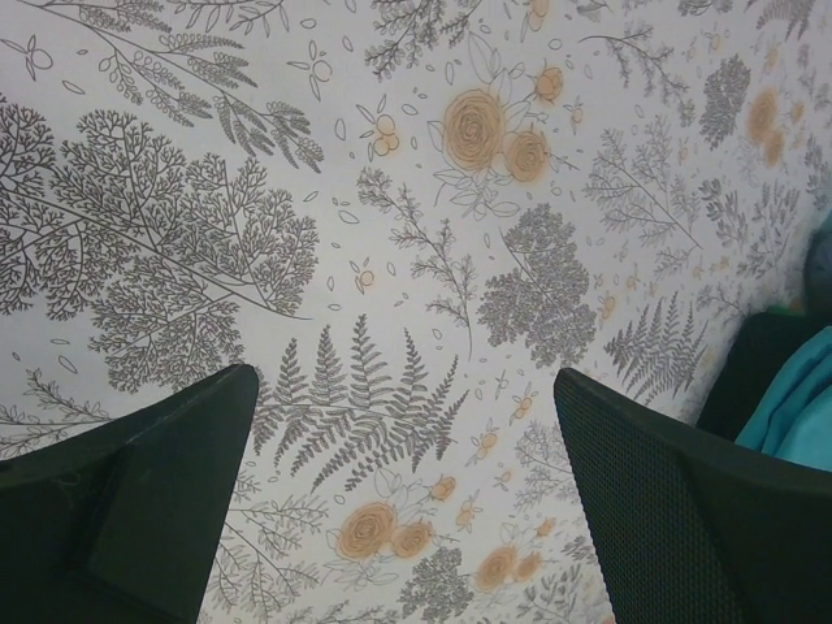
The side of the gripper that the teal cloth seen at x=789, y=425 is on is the right.
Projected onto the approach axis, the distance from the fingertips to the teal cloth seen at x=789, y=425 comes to 12.8 centimetres.
